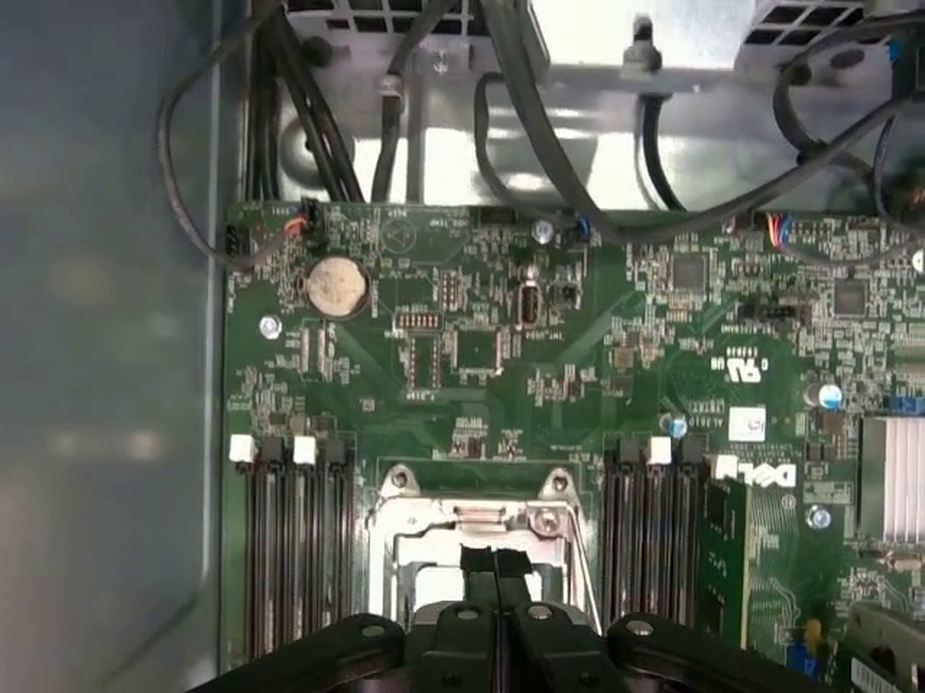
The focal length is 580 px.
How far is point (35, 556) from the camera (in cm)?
11.5
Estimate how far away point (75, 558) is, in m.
0.128
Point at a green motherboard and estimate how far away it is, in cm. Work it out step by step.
Pixel: (473, 376)
Opposite edges: (224, 433), (902, 443)
Apparent size = sqrt((902 - 224)**2 + (443 - 433)**2) = 678 px
True size ~ 23.4 cm
Distance = focal length * true size / apparent size = 580 * 23.4 / 678 = 20.0 cm
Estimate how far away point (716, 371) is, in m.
0.203
